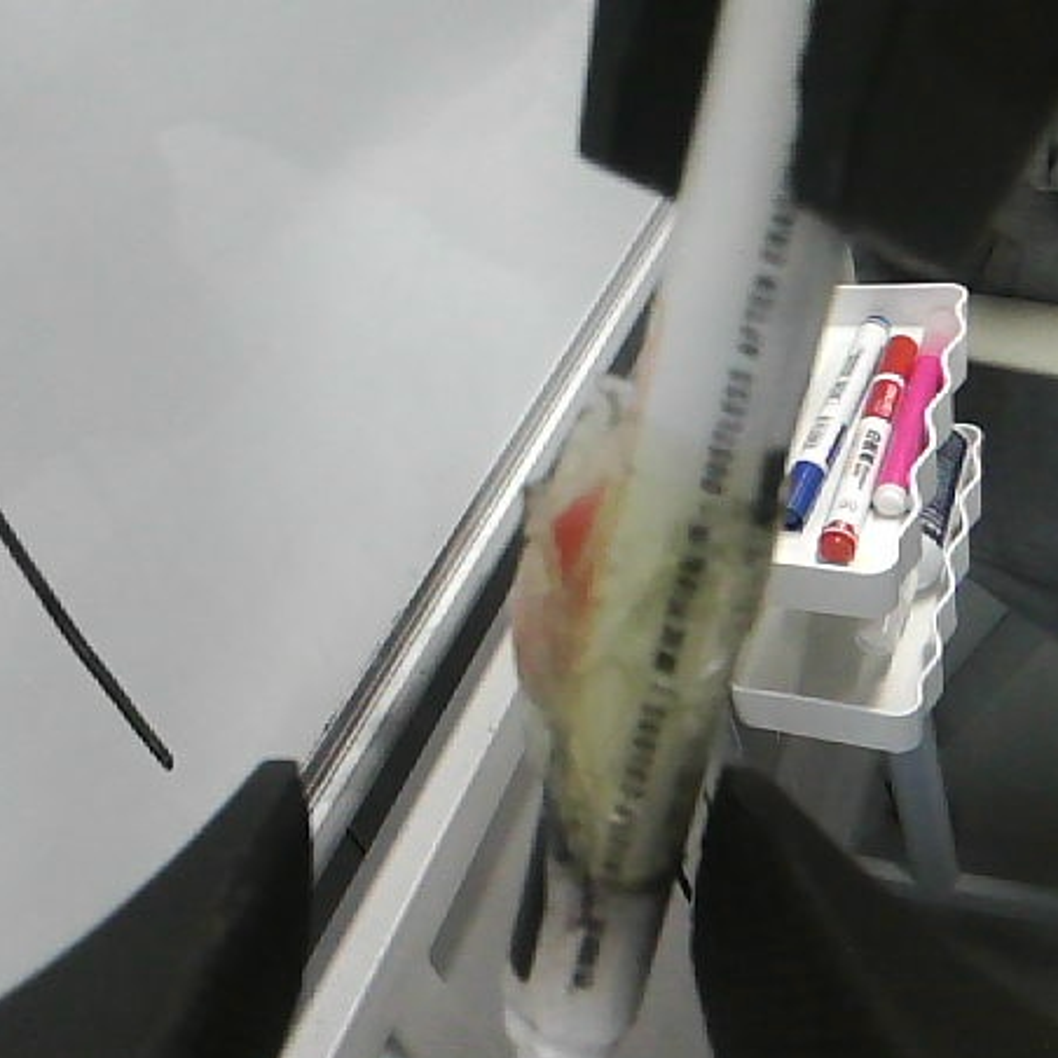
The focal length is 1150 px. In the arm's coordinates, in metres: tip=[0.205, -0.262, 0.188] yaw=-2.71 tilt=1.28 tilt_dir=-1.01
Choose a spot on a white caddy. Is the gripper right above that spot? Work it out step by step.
White caddy: pixel (876, 614)
Where the gripper would land: (511, 857)
Offset right in the picture ≈ 0.062 m
Offset up in the picture ≈ 0.251 m
Picture right, in the arm's axes = (cos(yaw), sin(yaw)) = (cos(-2.71), sin(-2.71)) = (-0.908, -0.418)
Picture up, in the arm's axes = (-sin(yaw), cos(yaw)) = (0.418, -0.908)
Move = offset right × picture right + offset up × picture up = 0.062 × (-0.908, -0.418) + 0.251 × (0.418, -0.908) = (0.049, -0.254) m
Goal = tip + move = (0.205, -0.262) + (0.049, -0.254) = (0.254, -0.516) m
Length of the move = √(0.049² + (-0.254)²) = 0.259 m
Lined up (within 0.02 m)? 0.259 ≥ 0.02, so no
